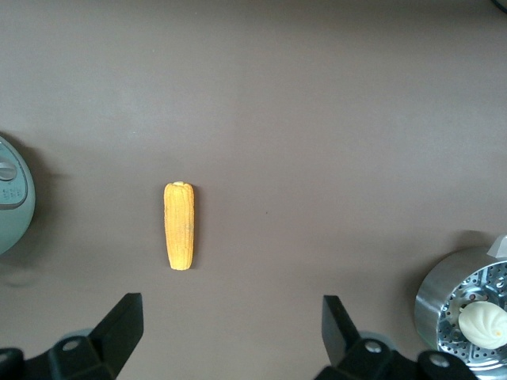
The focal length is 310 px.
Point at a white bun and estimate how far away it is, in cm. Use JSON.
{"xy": [482, 321], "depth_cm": 51.5}
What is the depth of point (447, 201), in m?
0.545
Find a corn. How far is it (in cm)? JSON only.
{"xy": [181, 226], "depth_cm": 52.5}
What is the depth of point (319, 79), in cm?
53.1
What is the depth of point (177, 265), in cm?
54.0
